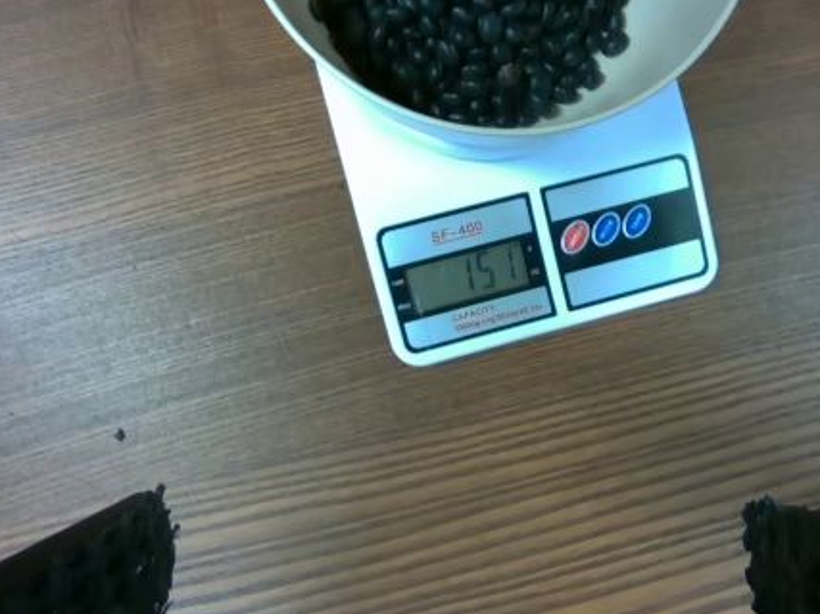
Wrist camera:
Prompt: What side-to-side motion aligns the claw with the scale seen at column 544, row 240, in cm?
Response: Right 3.0 centimeters

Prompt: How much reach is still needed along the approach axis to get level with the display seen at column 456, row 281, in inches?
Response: 7.0 inches

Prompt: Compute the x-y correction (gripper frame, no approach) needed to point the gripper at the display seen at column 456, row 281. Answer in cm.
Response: Left 0.9 centimeters, down 3.5 centimeters

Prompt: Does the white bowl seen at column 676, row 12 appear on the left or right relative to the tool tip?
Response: Right

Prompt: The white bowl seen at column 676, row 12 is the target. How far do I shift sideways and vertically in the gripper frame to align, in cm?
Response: Right 7.2 centimeters, up 7.1 centimeters

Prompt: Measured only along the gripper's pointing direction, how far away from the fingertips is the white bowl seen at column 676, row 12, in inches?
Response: 6.9 inches

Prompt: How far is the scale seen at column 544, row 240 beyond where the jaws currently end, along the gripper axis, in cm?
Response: 18.8 centimeters

